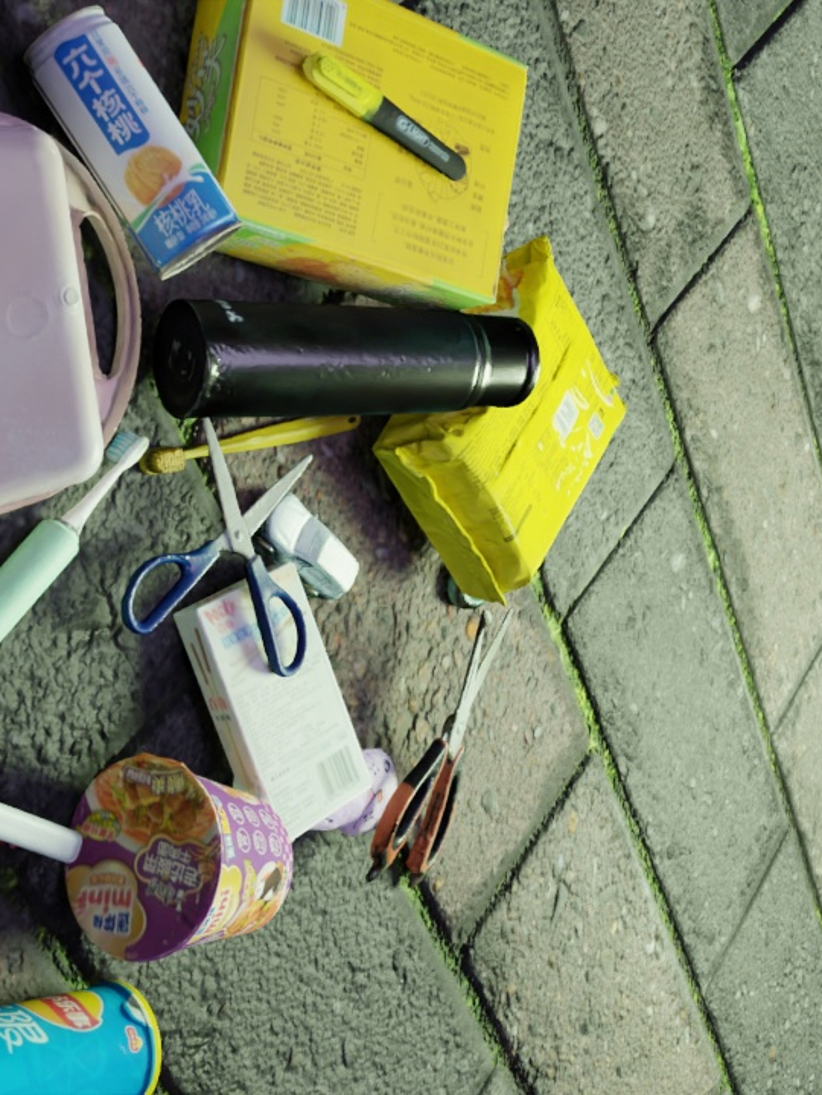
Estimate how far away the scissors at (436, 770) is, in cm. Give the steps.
Edges: (505, 606), (376, 878)
Physical size parallel to the image plane: about 21.3 cm
Size in pixels = sqrt((505 - 376)^2 + (878 - 606)^2) = 301 px
Focal length: about 1400 px
Distance from the camera = focal length * physical size / size in pixels = 1400 * 21.3 / 301 = 99.1 cm
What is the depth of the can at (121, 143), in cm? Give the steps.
Edges: (55, 24), (206, 256)
Physical size parallel to the image plane: about 14.5 cm
Size in pixels = sqrt((206 - 55)^2 + (256 - 24)^2) = 277 px
Distance from the camera = focal length * physical size / size in pixels = 1400 * 14.5 / 277 = 73.3 cm
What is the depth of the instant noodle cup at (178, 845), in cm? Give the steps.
Edges: (65, 867), (293, 865)
Physical size parallel to the image plane: about 13.1 cm
Size in pixels = sqrt((293 - 65)^2 + (867 - 865)^2) = 228 px
Distance from the camera = focal length * physical size / size in pixels = 1400 * 13.1 / 228 = 80.4 cm
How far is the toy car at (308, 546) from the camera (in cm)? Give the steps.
Edges: (268, 514), (349, 590)
Physical size parallel to the image plane: about 7.1 cm
Size in pixels = sqrt((349 - 268)^2 + (590 - 514)^2) = 111 px
Distance from the camera = focal length * physical size / size in pixels = 1400 * 7.1 / 111 = 89.5 cm
